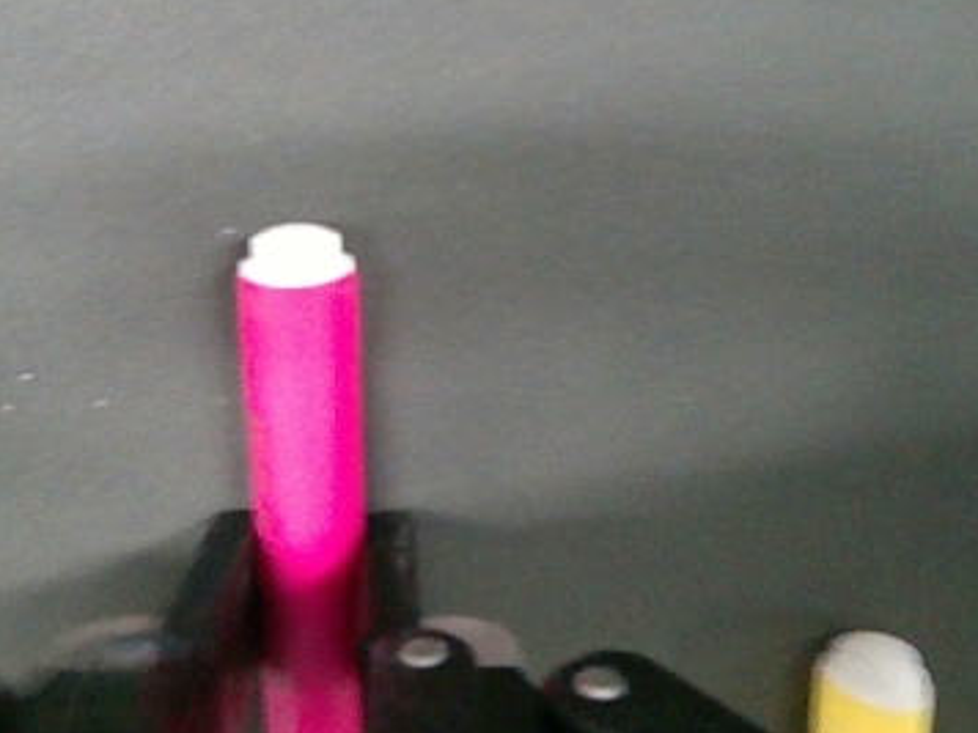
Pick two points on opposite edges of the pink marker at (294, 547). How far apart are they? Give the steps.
Real span ≈ 1.4 cm
Opposite edges: (259, 549), (361, 545)
Apparent span = √((361 - 259)² + (549 - 545)²) = 102 px
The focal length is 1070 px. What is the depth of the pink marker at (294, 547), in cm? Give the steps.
Distance from the camera = focal length · real span / apparent span = 1070 · 1.4 / 102 = 14.7 cm
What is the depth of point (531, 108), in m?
0.145
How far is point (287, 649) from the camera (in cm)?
14.6
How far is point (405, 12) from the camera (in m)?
0.141
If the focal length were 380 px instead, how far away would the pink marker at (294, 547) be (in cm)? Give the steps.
Distance from the camera = focal length · real span / apparent span = 380 · 1.4 / 102 = 5.2 cm
